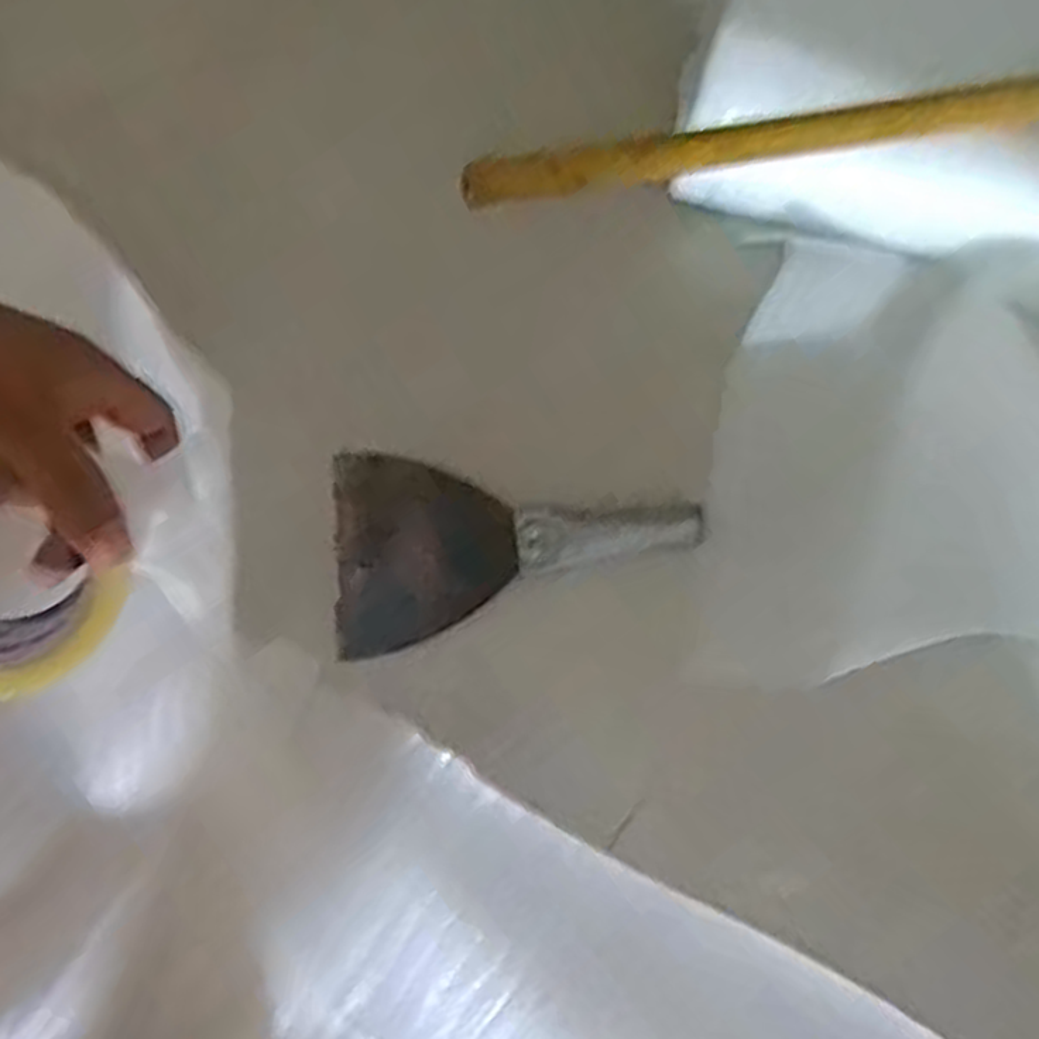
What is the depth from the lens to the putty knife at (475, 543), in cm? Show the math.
Edges: (334, 541), (705, 533)
Real span across the line of sight: about 21.4 cm
Apparent span = sqrt((705 - 334)^2 + (541 - 533)^2) = 371 px
Focal length: about 1070 px
Depth = focal length * real span / apparent span = 1070 * 21.4 / 371 = 61.7 cm
